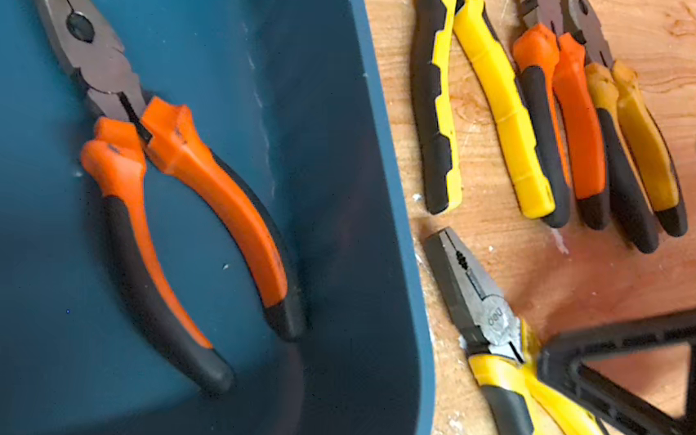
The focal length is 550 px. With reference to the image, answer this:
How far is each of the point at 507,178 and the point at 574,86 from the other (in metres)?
0.070

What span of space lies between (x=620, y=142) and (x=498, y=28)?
0.094 m

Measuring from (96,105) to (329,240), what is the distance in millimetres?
88

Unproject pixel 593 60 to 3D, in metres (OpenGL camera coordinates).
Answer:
(0.147, 0.087, -0.338)

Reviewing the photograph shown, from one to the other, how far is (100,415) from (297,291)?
7.6 centimetres

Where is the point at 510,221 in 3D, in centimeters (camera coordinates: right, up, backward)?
(8.4, -0.3, -28.8)

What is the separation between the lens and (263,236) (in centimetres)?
19.5

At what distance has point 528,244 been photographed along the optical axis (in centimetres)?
29.0

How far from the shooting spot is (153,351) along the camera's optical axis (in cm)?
17.9

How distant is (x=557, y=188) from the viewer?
0.292 meters

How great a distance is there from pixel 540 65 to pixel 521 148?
0.052 meters

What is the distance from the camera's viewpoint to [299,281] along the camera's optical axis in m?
0.206

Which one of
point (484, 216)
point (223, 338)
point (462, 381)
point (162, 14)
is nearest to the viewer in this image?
point (223, 338)

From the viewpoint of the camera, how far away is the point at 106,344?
0.173m

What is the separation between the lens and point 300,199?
0.691 ft

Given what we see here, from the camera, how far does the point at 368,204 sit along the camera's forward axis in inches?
7.01

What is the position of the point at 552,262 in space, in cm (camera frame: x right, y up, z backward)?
(10.9, -2.3, -29.5)

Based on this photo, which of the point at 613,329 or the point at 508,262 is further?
the point at 508,262

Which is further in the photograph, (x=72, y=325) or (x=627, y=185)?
(x=627, y=185)

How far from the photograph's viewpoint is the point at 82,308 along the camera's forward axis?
0.172m

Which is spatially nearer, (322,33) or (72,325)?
(72,325)

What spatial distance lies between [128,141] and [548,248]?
0.218 m

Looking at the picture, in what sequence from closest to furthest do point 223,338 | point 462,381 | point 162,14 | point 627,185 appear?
point 223,338, point 162,14, point 462,381, point 627,185
